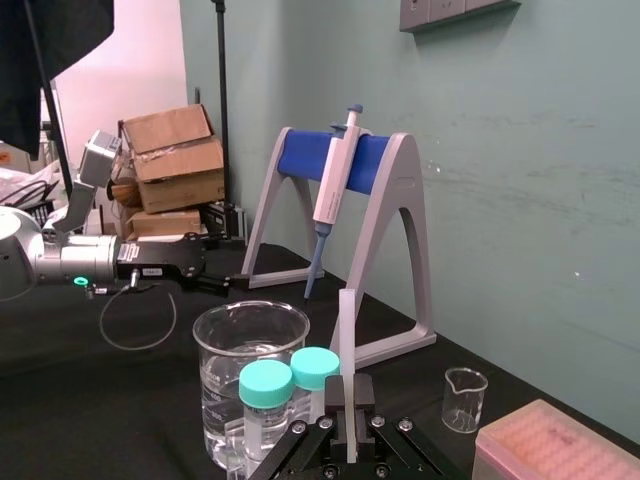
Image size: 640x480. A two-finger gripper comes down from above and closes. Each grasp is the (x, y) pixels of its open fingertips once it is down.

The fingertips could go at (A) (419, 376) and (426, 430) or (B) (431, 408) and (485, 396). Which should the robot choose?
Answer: B

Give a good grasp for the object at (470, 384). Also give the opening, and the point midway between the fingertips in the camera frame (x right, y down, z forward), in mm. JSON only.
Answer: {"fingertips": [[430, 396], [495, 413]], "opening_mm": 61, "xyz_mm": [136, 156, 386]}

